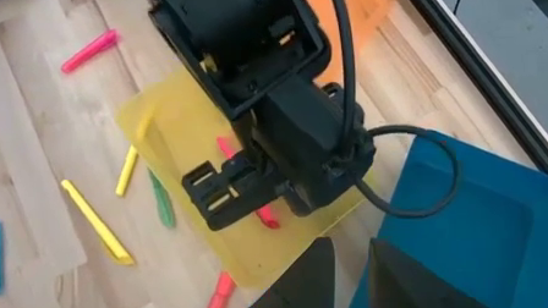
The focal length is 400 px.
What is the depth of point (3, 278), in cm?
45.0
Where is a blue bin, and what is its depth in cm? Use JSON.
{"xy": [492, 243], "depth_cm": 47.0}
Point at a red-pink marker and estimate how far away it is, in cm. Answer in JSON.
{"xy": [105, 42], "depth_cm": 53.5}
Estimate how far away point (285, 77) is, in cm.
24.4
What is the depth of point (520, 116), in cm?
49.9
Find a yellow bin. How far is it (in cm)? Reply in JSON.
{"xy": [170, 119], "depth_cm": 50.7}
